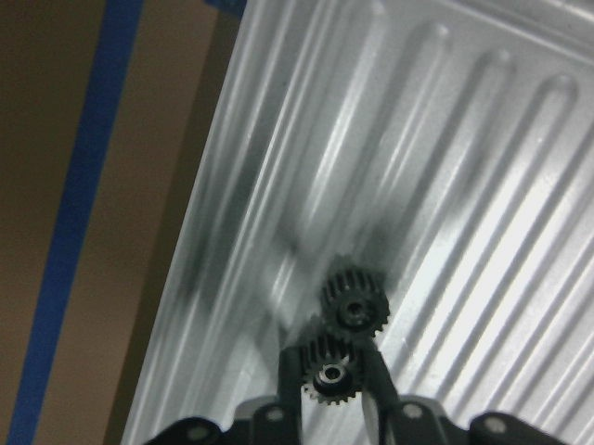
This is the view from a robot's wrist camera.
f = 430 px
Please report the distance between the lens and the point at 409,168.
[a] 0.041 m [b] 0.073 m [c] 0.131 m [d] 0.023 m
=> [c] 0.131 m
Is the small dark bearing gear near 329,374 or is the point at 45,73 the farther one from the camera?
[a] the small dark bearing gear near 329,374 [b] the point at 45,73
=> [a] the small dark bearing gear near 329,374
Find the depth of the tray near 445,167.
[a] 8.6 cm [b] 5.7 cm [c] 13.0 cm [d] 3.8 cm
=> [c] 13.0 cm
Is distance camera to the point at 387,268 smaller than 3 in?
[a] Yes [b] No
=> [b] No
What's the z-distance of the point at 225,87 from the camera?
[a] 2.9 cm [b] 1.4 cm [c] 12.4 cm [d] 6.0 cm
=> [c] 12.4 cm
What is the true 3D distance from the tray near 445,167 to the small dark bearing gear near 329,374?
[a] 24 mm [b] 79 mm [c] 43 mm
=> [b] 79 mm
